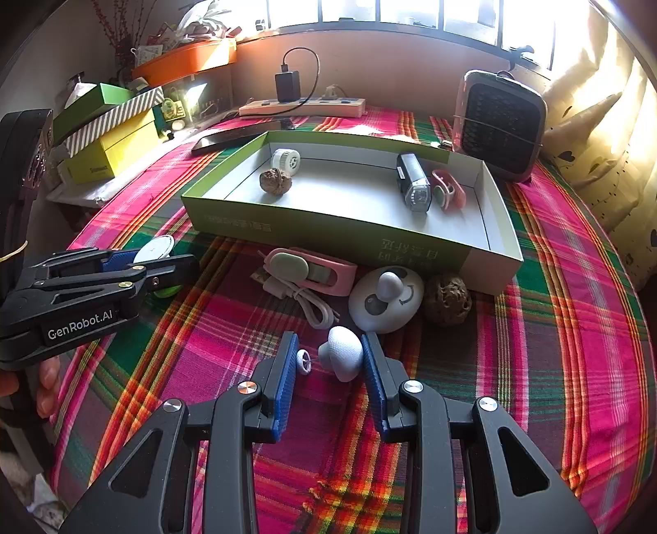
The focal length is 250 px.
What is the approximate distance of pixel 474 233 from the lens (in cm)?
18.1

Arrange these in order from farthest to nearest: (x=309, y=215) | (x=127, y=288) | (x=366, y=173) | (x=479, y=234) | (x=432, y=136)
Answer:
(x=432, y=136)
(x=366, y=173)
(x=479, y=234)
(x=309, y=215)
(x=127, y=288)

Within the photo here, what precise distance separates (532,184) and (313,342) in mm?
372

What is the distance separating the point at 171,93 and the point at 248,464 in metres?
0.718

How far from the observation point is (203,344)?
13.1 centimetres

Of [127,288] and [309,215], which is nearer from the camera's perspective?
[127,288]

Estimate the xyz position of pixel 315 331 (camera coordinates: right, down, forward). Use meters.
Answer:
(-0.006, 0.030, 0.136)

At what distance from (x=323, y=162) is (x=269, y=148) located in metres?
0.070

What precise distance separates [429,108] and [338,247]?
1.705 feet

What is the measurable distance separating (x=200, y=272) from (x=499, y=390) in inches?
8.15

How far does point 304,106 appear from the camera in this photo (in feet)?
1.311

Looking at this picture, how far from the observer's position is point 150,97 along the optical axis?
0.302 metres

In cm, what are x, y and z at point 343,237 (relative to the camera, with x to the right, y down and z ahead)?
(1.0, -2.2, 14.8)

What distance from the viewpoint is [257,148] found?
24.5cm

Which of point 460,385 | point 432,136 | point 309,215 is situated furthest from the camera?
point 432,136

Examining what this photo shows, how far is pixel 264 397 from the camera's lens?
0.075 m

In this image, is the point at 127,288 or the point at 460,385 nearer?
the point at 127,288

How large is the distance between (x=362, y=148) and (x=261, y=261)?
0.534ft

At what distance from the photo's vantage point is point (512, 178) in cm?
23.8

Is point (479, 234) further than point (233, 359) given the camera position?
Yes

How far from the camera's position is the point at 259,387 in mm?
78

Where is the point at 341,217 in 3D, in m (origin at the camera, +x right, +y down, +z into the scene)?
(0.008, -0.032, 0.137)

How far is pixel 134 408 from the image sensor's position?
0.102 meters
